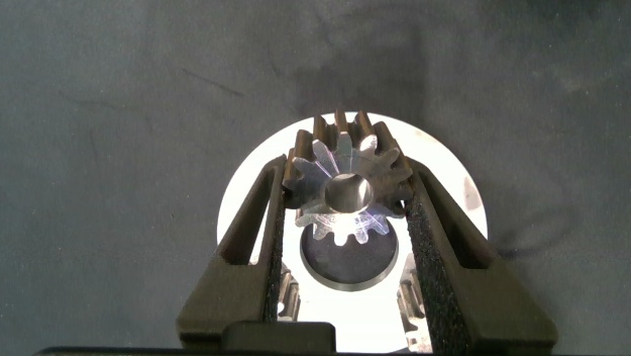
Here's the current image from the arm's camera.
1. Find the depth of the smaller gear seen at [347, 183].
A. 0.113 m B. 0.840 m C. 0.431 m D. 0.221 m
A.
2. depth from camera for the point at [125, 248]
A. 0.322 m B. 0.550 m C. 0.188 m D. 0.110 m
C.
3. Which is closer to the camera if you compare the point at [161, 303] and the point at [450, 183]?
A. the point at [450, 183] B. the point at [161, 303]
A.
